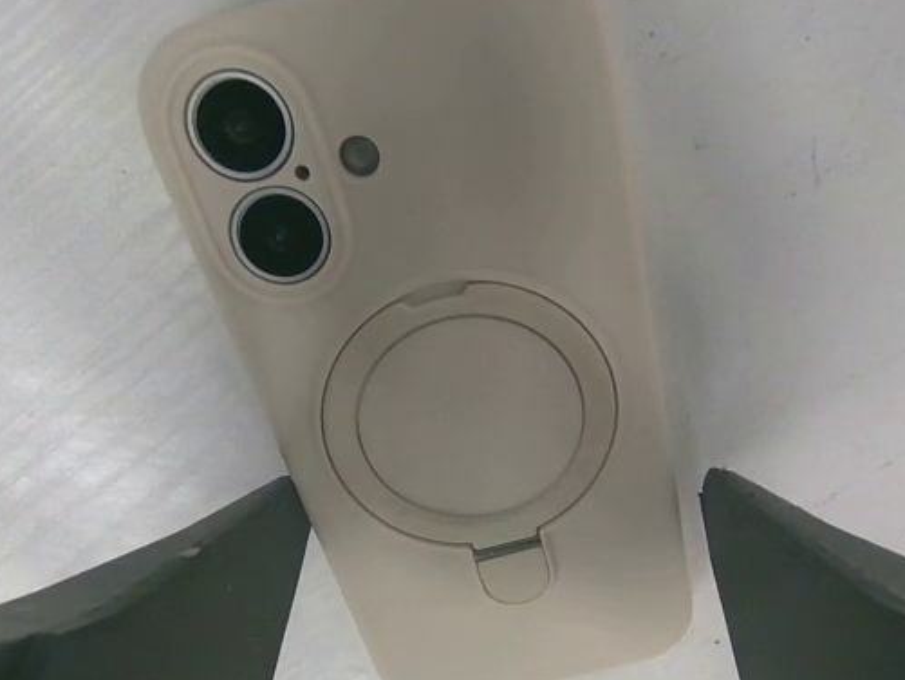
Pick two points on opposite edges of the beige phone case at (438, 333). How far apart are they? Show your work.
True size ≈ 7.1 cm
Edge pixels: (253, 379), (643, 283)
Apparent size = √((643 - 253)² + (379 - 283)²) = 402 px
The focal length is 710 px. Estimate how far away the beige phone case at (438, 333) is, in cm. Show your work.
Distance = focal length · true size / apparent size = 710 · 7.1 / 402 = 12.5 cm
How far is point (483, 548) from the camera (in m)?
0.141
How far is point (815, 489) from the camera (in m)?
0.162
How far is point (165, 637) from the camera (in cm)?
8.9
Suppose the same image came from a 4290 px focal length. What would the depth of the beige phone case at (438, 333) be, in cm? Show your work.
Distance = focal length · true size / apparent size = 4290 · 7.1 / 402 = 75.8 cm
